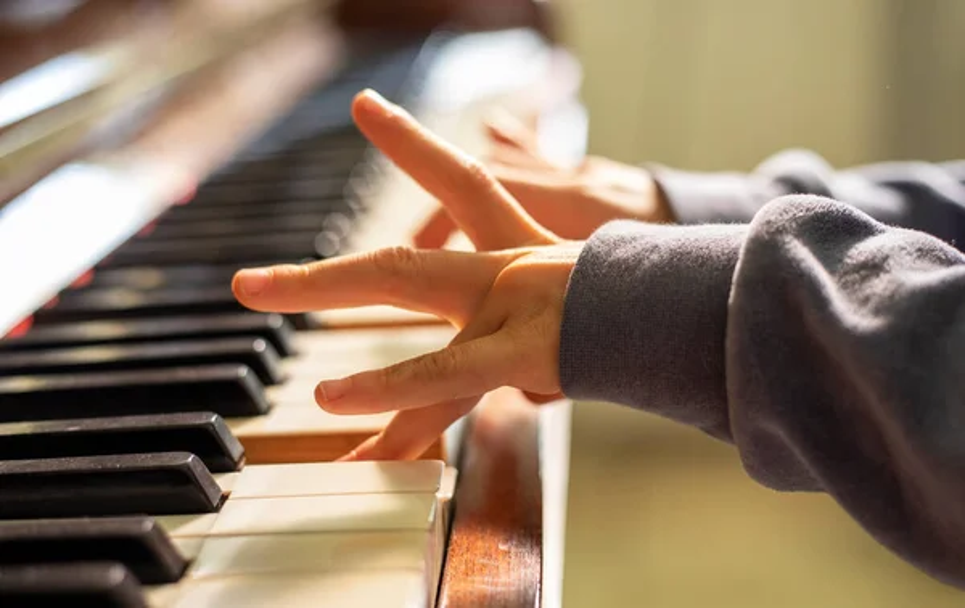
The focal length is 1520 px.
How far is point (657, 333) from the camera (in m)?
0.348
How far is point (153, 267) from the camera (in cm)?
47.7
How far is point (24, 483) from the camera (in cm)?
33.5
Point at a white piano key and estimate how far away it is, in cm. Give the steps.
Pixel: (314, 554)
Edges: (195, 560), (433, 547)
Size in pixels = sqrt((433 - 195)**2 + (560 - 547)**2) = 238 px
Real size ~ 5.0 cm
Distance from the camera = focal length * real size / size in pixels = 1520 * 5.0 / 238 = 31.9 cm
